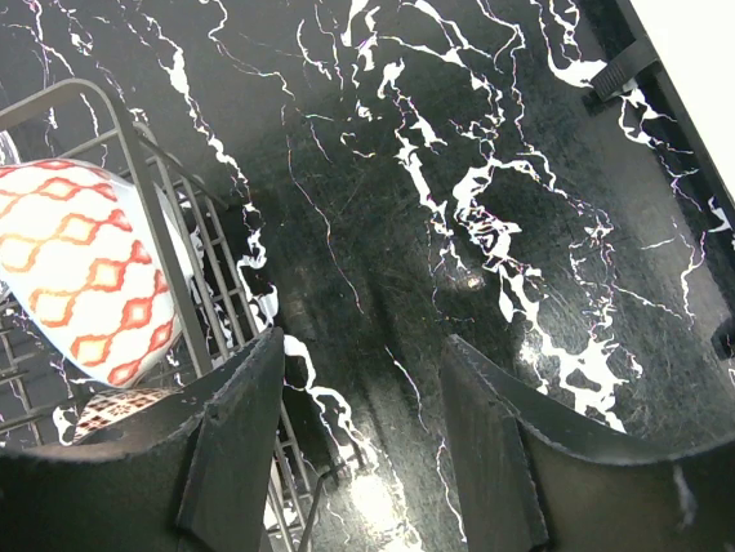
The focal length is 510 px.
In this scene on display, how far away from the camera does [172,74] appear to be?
318 mm

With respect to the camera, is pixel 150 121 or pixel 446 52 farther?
pixel 150 121

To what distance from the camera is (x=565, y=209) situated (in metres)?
0.265

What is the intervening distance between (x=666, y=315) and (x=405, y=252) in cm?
13.7

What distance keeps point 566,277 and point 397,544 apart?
0.179 metres

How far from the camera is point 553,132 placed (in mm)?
266

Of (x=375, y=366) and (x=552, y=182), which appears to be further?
(x=375, y=366)

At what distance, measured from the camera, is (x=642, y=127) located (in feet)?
0.839

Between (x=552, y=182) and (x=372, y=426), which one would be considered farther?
(x=372, y=426)

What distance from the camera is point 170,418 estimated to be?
0.085 m

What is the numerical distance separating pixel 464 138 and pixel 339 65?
3.35 inches

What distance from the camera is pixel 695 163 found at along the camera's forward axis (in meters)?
0.250

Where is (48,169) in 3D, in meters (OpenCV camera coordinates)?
(-0.133, -0.044, 0.207)

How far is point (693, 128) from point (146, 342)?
0.263 meters

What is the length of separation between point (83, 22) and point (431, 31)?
0.769 ft

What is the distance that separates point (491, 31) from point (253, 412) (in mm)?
247

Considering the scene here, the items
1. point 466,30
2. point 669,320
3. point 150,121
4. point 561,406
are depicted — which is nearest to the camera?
point 561,406

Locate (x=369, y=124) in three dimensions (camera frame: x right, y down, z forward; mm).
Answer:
(1, -86, 289)

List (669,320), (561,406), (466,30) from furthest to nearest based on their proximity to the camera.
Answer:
1. (466,30)
2. (669,320)
3. (561,406)

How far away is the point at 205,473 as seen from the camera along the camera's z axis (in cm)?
7.9

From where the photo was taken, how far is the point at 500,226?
0.894 ft

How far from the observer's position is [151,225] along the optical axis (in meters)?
0.194

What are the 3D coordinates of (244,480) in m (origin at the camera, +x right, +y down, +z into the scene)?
(-0.025, 0.042, 0.103)
